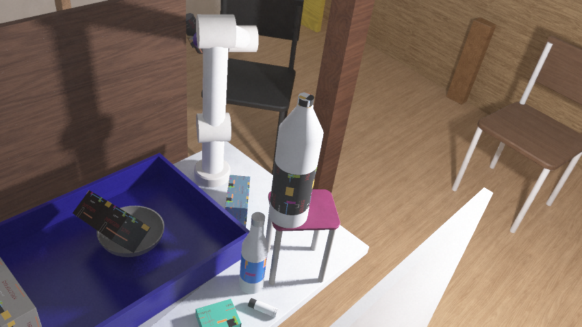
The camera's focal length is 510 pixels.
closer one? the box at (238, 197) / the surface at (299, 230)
surface at (299, 230)
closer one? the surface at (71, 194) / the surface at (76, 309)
surface at (76, 309)
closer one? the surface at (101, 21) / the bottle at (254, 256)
bottle at (254, 256)
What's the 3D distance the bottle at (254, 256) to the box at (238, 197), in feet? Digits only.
0.9
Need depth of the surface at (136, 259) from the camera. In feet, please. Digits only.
4.1
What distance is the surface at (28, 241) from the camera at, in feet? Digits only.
4.2
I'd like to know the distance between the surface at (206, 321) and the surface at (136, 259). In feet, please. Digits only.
0.9
